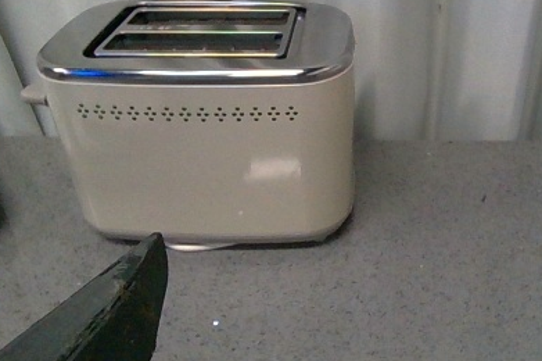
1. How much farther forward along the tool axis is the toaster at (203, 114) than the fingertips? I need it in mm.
Approx. 286 mm
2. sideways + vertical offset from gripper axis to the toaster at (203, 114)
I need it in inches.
Left 4.3 in; down 5.1 in
